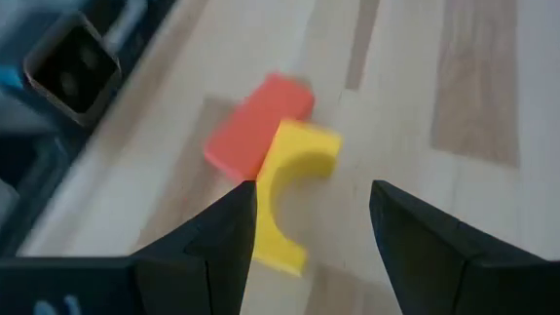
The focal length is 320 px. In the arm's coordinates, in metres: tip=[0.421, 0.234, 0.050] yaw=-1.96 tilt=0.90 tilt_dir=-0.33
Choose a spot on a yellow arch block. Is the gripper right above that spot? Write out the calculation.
Yellow arch block: pixel (295, 173)
Where the gripper would land: (313, 232)
Offset right in the image ≈ -0.008 m
Offset up in the image ≈ 0.027 m
Image right, in the arm's axes = (cos(yaw), sin(yaw)) = (cos(-1.96), sin(-1.96)) = (-0.379, -0.925)
Image up, in the arm's axes = (-sin(yaw), cos(yaw)) = (0.925, -0.379)
Move = offset right × image right + offset up × image up = -0.008 × (-0.379, -0.925) + 0.027 × (0.925, -0.379) = (0.028, -0.003) m
Target = tip + move = (0.421, 0.234) + (0.028, -0.003) = (0.449, 0.231) m
Distance to move = √(0.028² + (-0.003)²) = 0.028 m
Lined up (within 0.02 m)? 0.028 ≥ 0.02, so no
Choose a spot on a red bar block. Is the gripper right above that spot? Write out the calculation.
Red bar block: pixel (256, 125)
Where the gripper would land: (313, 232)
Offset right in the image ≈ -0.027 m
Offset up in the image ≈ 0.050 m
Image right, in the arm's axes = (cos(yaw), sin(yaw)) = (cos(-1.96), sin(-1.96)) = (-0.379, -0.925)
Image up, in the arm's axes = (-sin(yaw), cos(yaw)) = (0.925, -0.379)
Move = offset right × image right + offset up × image up = -0.027 × (-0.379, -0.925) + 0.050 × (0.925, -0.379) = (0.056, 0.006) m
Target = tip + move = (0.421, 0.234) + (0.056, 0.006) = (0.477, 0.240) m
Distance to move = √(0.056² + 0.006²) = 0.056 m
Lined up (within 0.02 m)? 0.056 ≥ 0.02, so no
